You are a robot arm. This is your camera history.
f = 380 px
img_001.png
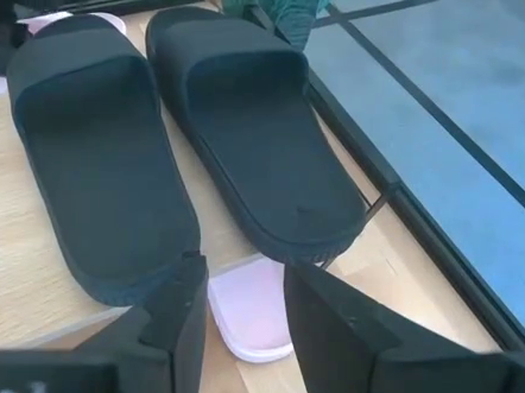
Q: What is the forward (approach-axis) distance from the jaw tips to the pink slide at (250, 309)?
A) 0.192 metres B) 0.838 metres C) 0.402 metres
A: A
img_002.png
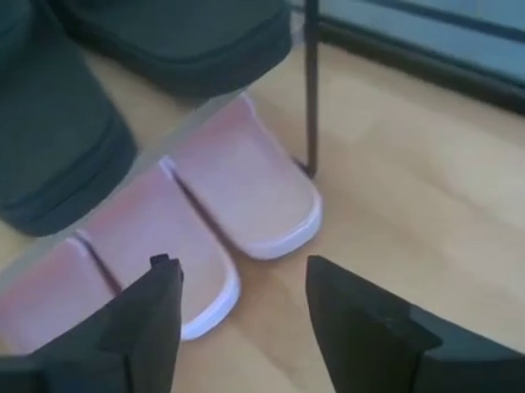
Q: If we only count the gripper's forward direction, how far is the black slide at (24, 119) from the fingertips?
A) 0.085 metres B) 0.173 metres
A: A
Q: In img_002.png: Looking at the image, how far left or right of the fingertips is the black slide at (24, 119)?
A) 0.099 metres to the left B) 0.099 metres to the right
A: A
